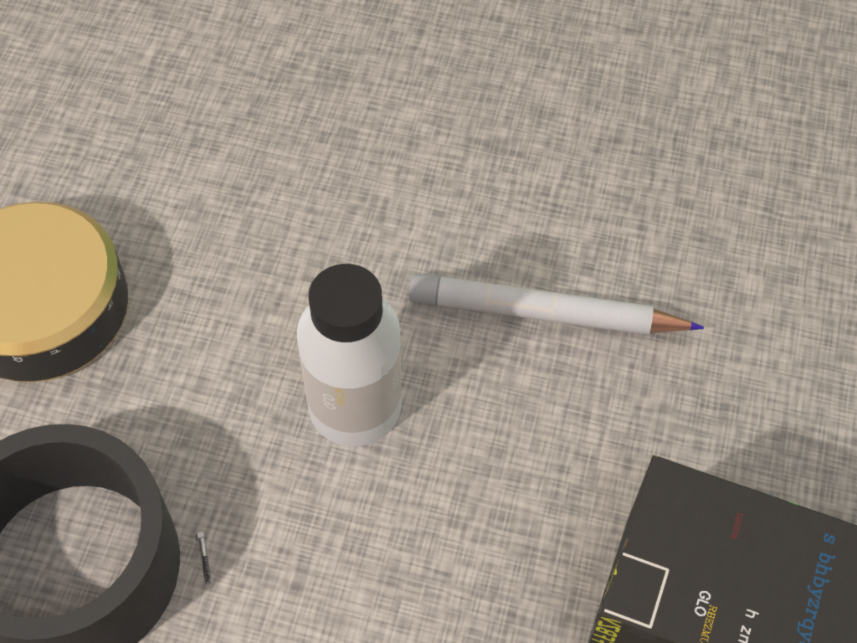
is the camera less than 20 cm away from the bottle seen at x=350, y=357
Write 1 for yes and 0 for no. 0
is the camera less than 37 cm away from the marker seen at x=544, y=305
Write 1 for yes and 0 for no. 0
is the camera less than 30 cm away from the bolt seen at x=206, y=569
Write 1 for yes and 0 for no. 0
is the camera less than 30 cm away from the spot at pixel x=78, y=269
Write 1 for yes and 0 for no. 0
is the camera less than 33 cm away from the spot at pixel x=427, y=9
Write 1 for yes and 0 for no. 0
